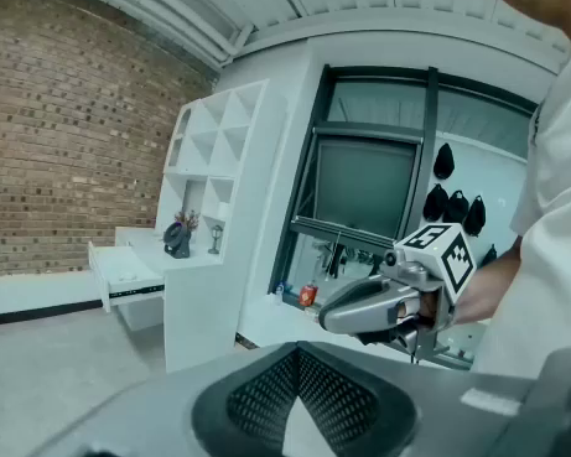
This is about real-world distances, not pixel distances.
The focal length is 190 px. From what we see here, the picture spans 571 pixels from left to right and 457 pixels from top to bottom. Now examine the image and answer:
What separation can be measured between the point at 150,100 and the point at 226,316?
1.959 m

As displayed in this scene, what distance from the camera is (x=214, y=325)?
110.8 centimetres

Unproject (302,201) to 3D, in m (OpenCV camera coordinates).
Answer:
(0.144, -0.229, 1.561)

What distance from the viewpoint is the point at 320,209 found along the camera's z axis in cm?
154.5

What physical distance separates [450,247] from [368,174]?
1.391 m

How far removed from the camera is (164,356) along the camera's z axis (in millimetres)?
1021

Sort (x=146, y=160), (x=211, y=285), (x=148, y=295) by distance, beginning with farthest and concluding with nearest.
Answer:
1. (x=146, y=160)
2. (x=211, y=285)
3. (x=148, y=295)

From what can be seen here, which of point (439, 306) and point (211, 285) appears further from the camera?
point (211, 285)

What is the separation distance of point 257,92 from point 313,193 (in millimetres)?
878

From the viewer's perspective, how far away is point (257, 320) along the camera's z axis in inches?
50.30

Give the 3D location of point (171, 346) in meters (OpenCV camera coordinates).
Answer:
(-0.649, 0.643, 0.831)

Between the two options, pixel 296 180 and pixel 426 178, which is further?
pixel 296 180

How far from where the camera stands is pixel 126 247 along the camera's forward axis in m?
1.041

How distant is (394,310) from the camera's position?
16.0 centimetres

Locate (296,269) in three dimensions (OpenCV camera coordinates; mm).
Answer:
(101, 367, 1649)

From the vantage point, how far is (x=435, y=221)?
3.536 ft

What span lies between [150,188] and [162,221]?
335 millimetres

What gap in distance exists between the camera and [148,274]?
910mm

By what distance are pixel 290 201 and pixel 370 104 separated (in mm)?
1140

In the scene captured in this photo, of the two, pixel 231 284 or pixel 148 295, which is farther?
pixel 231 284

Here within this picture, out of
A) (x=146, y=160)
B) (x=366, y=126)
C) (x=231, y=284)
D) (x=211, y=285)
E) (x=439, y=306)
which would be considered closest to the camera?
(x=439, y=306)

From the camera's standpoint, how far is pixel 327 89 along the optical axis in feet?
5.162

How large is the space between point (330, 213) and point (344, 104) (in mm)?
1054
